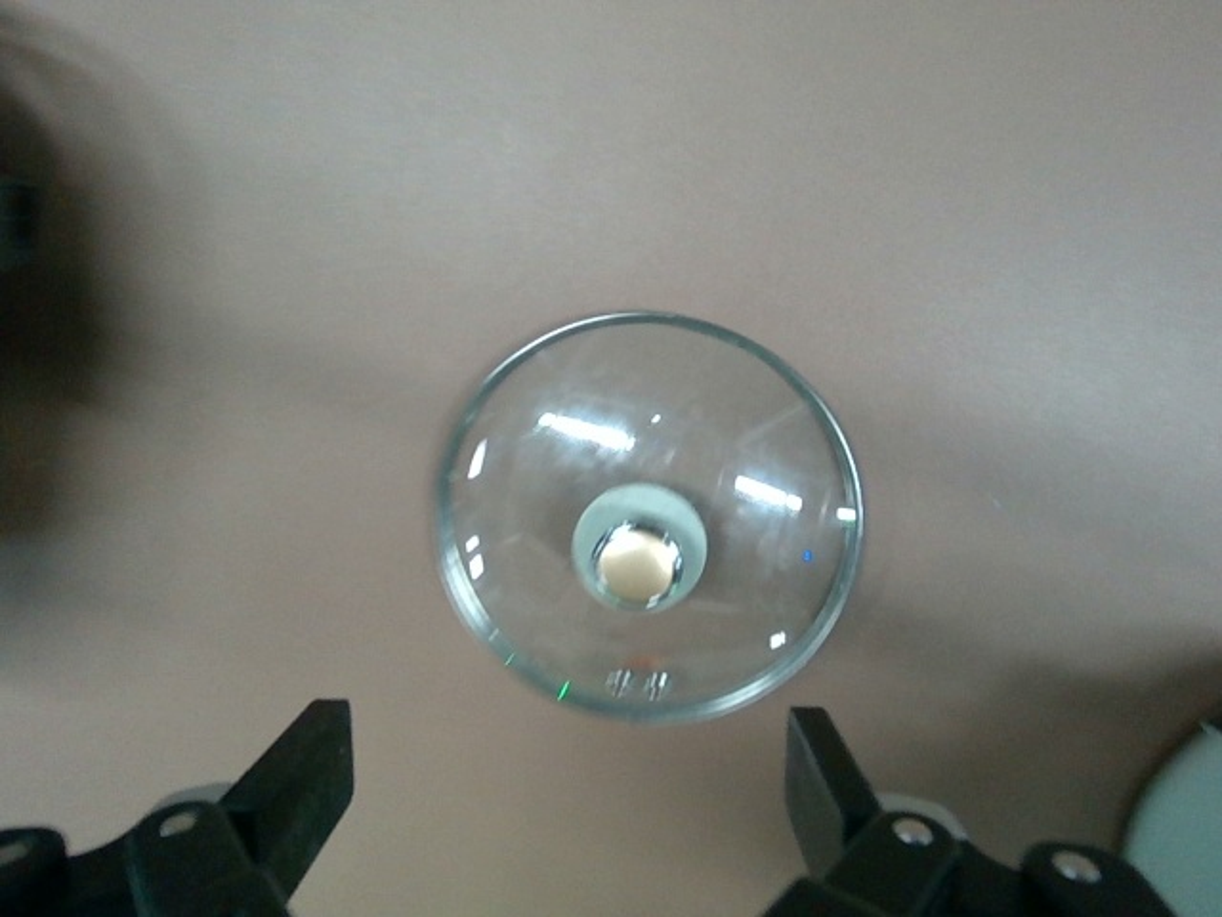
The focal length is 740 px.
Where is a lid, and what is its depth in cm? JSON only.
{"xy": [745, 438], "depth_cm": 40.6}
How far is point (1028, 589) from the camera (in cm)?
41.3
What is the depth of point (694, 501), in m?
0.415
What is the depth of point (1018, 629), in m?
0.419
